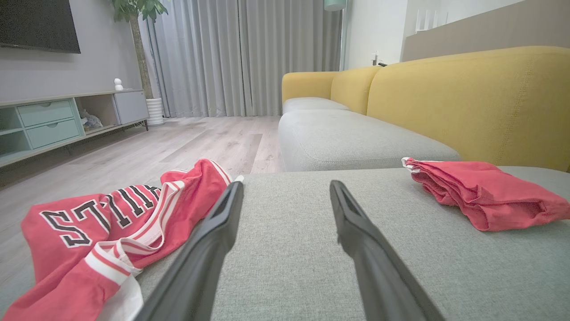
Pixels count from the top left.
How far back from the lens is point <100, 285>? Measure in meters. 0.18 metres
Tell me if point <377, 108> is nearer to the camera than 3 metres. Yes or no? yes
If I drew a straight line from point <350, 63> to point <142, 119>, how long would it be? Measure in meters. 2.79 metres
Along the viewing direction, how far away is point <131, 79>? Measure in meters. 2.85 metres
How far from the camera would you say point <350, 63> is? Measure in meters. 2.97 metres
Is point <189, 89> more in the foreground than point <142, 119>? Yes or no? no
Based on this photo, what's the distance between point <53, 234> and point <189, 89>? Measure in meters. 3.90 metres
